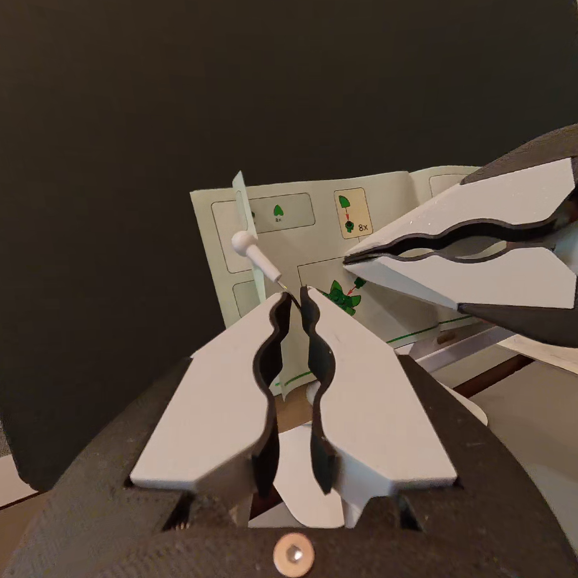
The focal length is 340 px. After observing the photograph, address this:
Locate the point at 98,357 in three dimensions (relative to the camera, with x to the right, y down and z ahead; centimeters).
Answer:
(-7.8, 2.9, 13.8)

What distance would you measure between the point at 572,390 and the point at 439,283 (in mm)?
345

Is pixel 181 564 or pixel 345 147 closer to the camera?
pixel 181 564

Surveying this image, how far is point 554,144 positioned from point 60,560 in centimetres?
20.0

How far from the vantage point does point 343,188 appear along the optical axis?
0.19m

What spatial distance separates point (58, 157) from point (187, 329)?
0.272 feet

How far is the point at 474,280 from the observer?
0.474 ft

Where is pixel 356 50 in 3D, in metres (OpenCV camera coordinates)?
(0.038, -0.129, 0.201)

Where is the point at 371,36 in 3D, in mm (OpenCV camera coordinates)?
(47, -140, 206)

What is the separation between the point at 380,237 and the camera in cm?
17.0

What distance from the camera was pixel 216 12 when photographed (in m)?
0.17

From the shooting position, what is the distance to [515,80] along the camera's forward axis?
258mm

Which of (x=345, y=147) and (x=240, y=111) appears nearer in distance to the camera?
(x=240, y=111)

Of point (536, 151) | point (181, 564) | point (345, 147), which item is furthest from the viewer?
point (345, 147)

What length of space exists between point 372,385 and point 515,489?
0.04m

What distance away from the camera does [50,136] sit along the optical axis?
0.466ft

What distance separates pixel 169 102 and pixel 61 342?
0.11 metres

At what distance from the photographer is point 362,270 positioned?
0.582 ft

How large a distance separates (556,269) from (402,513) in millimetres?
124

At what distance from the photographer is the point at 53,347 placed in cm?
13.3

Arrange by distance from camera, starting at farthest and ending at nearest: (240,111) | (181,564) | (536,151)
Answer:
(240,111)
(536,151)
(181,564)

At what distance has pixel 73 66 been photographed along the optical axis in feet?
0.48
